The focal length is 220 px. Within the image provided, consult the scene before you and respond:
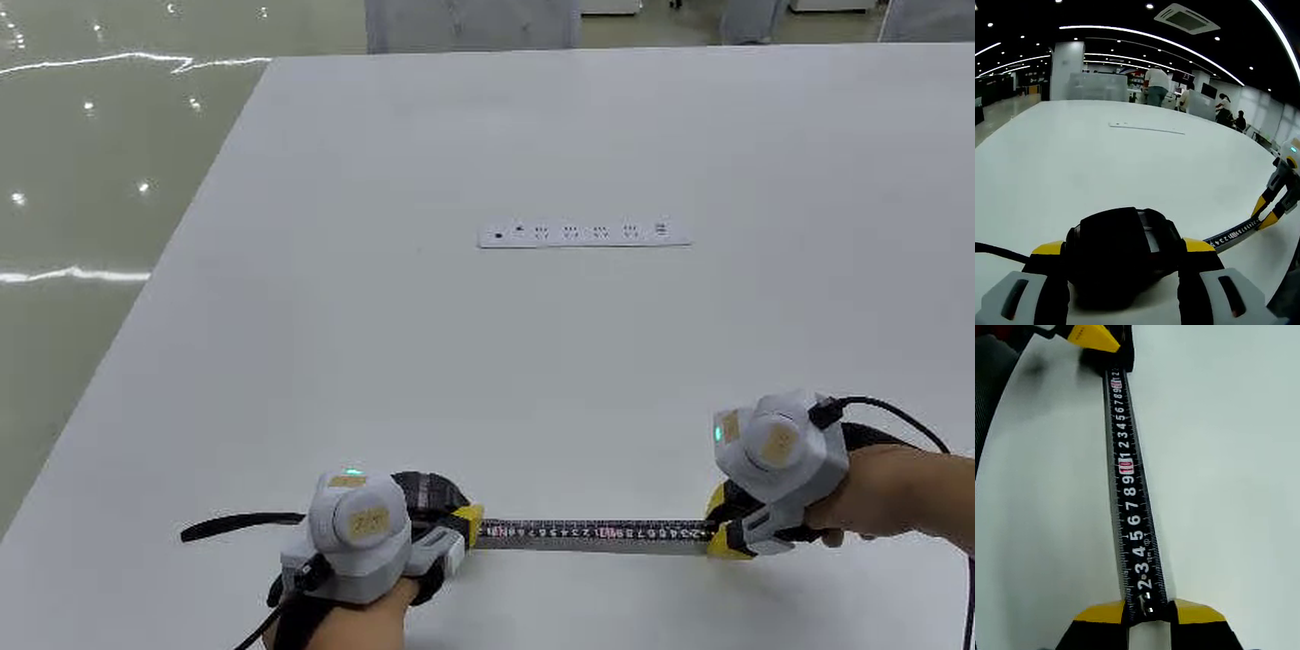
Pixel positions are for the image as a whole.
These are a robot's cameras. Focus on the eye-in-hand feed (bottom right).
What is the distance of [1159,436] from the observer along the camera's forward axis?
18.0cm

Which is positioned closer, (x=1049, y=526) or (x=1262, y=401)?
(x=1049, y=526)

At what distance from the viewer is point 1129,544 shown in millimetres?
126

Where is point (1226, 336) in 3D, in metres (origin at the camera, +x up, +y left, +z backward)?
(0.240, -0.137, -0.262)

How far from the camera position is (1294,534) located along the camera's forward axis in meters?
0.134

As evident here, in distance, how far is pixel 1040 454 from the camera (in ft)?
0.605

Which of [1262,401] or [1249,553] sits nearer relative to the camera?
[1249,553]

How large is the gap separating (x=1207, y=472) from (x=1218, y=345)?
0.217 m

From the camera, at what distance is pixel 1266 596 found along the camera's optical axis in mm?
118

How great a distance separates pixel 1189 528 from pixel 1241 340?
311 millimetres

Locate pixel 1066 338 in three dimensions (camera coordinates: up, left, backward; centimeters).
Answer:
(14.3, 6.8, -16.3)

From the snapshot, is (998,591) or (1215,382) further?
(1215,382)

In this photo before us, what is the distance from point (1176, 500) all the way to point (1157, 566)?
0.053 m

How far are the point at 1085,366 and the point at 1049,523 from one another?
198 mm

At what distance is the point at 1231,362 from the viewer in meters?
0.227

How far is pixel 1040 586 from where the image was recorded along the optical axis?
0.134m

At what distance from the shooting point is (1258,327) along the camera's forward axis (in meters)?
0.290
